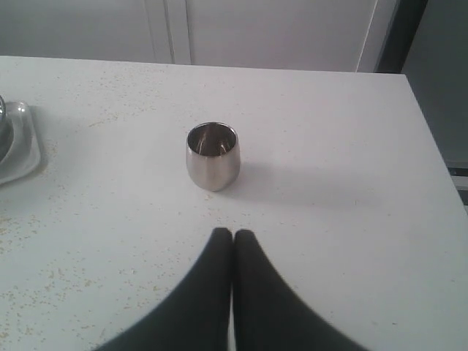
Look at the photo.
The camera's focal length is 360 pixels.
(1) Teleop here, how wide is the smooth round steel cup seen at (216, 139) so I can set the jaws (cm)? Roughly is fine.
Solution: 7 centimetres
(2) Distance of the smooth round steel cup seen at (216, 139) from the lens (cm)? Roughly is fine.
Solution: 50 centimetres
